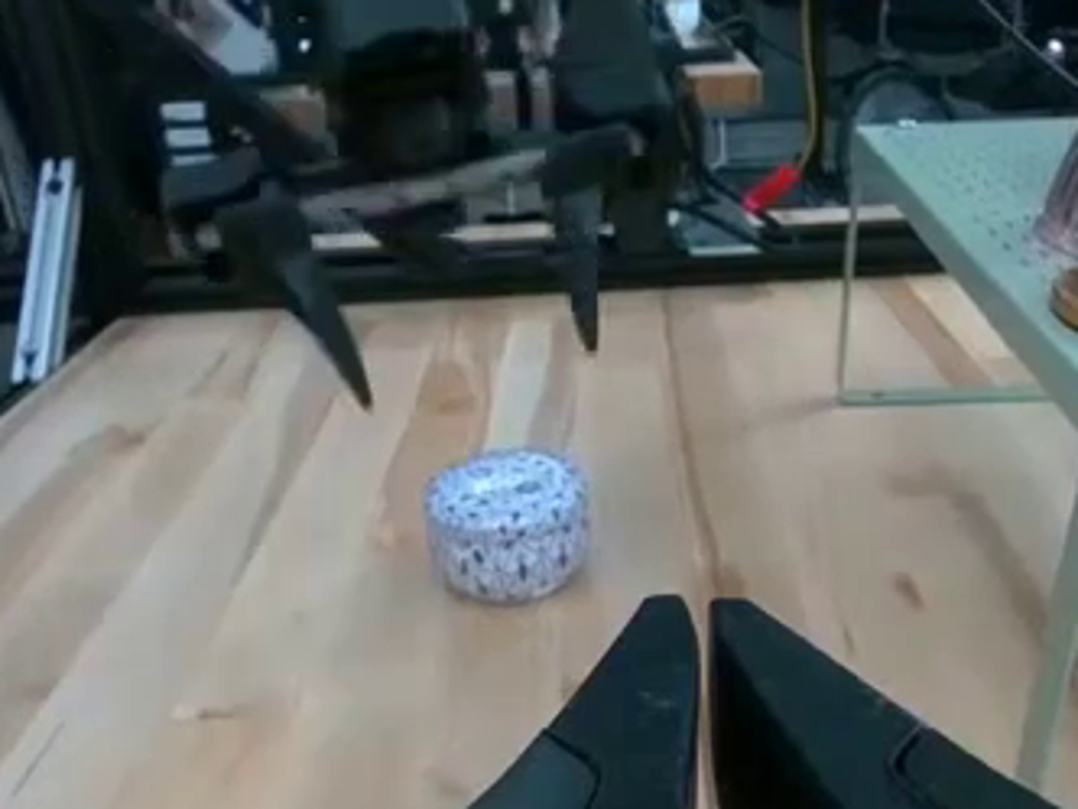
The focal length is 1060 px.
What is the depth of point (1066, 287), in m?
0.261
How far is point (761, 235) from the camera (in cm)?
70.8
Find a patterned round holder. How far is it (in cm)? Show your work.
Location: (511, 495)
Opposite edges: (430, 527), (589, 527)
Apparent size = 589 − 430 = 159 px
Physical size ≈ 5.7 cm
Depth = focal length × physical size ÷ apparent size = 1060 × 5.7 ÷ 159 = 38.0 cm
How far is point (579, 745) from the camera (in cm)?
7.3
